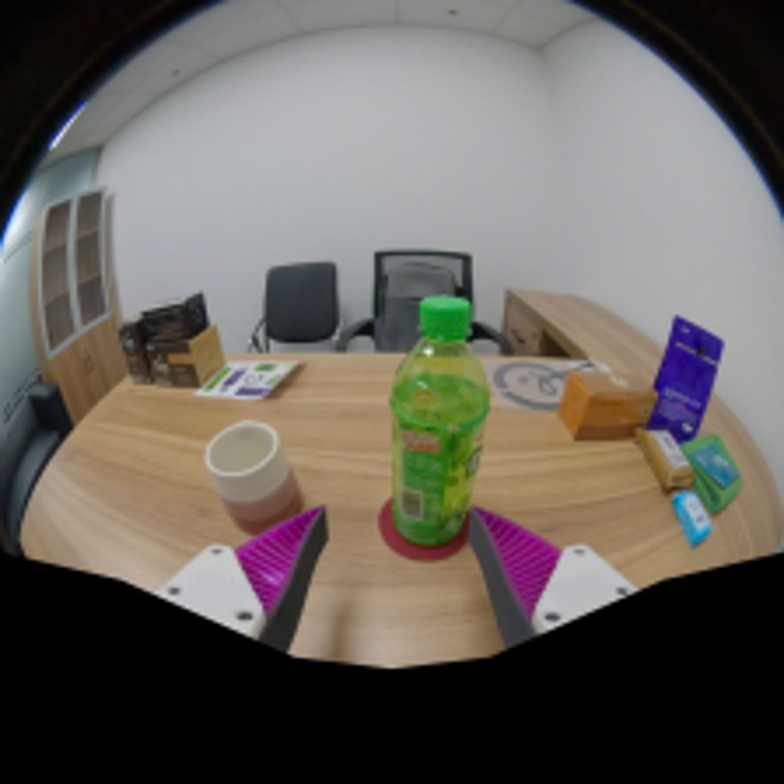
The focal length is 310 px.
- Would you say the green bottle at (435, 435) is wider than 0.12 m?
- No
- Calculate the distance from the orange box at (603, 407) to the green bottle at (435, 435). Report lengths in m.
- 0.301 m
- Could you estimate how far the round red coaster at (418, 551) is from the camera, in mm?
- 239 mm
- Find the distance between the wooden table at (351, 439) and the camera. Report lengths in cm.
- 37.8 cm
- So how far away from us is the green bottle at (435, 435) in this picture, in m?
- 0.174 m
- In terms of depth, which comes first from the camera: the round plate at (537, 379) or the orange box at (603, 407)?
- The orange box
